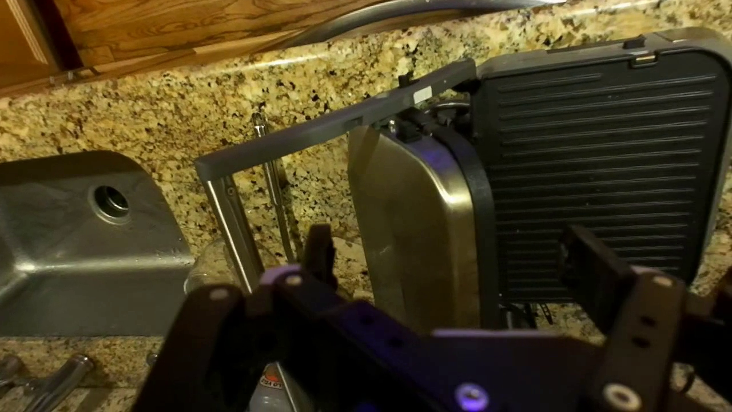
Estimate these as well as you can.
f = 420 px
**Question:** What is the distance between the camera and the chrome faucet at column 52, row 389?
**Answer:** About 858 mm.

